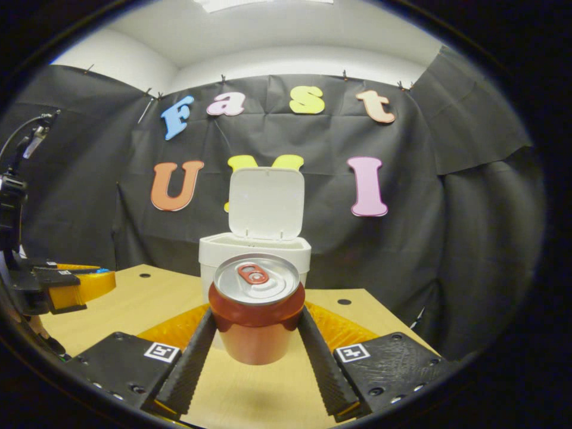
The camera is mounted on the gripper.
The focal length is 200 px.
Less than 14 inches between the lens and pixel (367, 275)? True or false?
False.

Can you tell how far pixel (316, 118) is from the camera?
33.8 inches.

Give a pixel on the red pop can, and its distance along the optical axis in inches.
(256, 307), 3.8 inches

